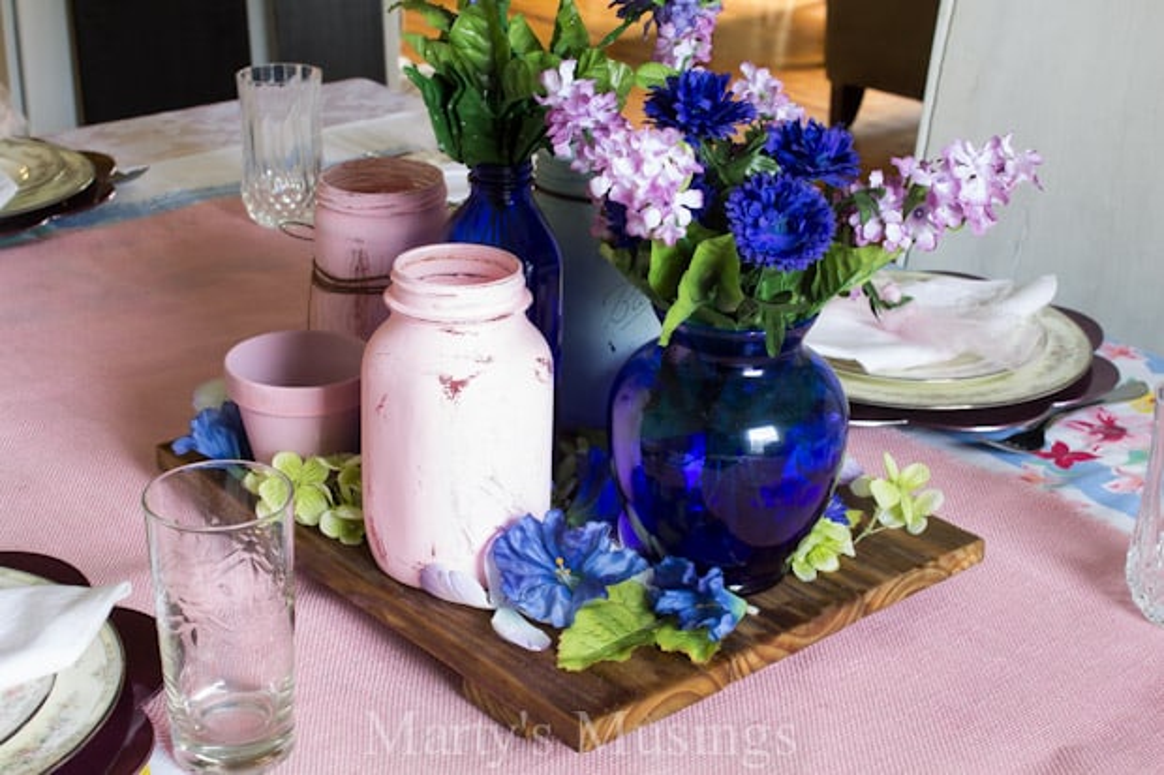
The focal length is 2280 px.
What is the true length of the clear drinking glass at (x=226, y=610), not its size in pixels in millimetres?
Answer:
142mm.
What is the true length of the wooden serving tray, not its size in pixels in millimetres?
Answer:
410mm.
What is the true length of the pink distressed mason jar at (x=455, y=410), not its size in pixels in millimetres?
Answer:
171mm.
